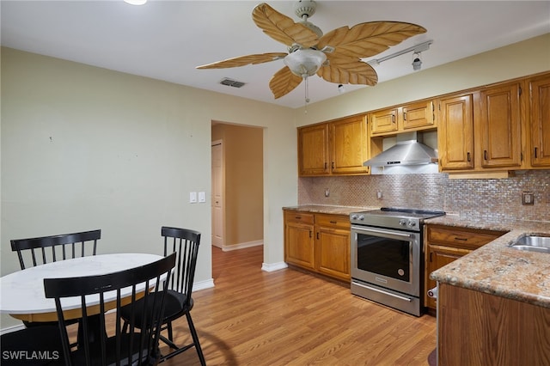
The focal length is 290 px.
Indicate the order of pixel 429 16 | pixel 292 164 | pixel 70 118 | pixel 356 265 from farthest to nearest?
pixel 292 164 > pixel 356 265 > pixel 70 118 > pixel 429 16

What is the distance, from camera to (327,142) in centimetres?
420

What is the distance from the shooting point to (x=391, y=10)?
2043 mm

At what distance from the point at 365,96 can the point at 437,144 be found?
1056 millimetres

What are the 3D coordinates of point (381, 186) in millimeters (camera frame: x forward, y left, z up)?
(3889, -1432, -52)

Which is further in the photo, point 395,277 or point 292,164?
point 292,164

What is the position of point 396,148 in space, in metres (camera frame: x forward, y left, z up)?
(3.46, -1.45, 0.41)

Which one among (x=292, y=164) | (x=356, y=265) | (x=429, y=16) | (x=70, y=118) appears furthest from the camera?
(x=292, y=164)

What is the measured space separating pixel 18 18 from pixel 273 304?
3225 mm

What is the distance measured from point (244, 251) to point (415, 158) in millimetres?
3597

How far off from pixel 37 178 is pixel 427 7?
346 cm

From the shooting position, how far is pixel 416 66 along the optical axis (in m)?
2.56

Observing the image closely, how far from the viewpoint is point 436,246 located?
2703mm

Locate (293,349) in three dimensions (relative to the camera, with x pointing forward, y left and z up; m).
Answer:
(2.25, -0.14, -1.29)

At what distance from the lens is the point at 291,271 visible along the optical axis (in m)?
4.21

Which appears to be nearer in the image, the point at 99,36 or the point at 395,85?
the point at 99,36

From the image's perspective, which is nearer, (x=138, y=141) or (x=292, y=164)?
(x=138, y=141)

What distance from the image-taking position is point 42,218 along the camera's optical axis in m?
2.65

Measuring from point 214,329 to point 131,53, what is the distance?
2.60 meters

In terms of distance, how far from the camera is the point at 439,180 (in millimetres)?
3334

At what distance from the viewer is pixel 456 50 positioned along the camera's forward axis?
2.64m

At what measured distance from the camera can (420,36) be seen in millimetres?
2363

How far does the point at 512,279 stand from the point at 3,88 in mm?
3703
